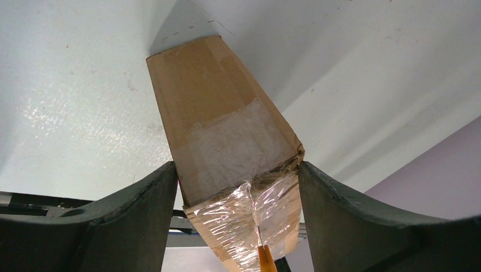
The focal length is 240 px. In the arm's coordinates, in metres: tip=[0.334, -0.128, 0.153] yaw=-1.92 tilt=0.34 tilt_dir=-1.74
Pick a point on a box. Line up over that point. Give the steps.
Box: at (236, 145)
Going straight down, the gripper lands at: (238, 165)
Offset right in the image ≈ 0.000 m
Offset up in the image ≈ 0.016 m
Image right, in the arm's axes = (cos(yaw), sin(yaw)) = (cos(-1.92), sin(-1.92)) = (-0.342, -0.940)
Image up, in the arm's axes = (-sin(yaw), cos(yaw)) = (0.940, -0.342)
Move = offset right × image right + offset up × image up = 0.000 × (-0.342, -0.940) + 0.016 × (0.940, -0.342) = (0.015, -0.005) m
Goal = tip + move = (0.334, -0.128) + (0.015, -0.005) = (0.349, -0.133) m
Length of the move = √(0.015² + (-0.005)²) = 0.016 m
Lined up already (within 0.02 m)? 0.016 < 0.02, so yes
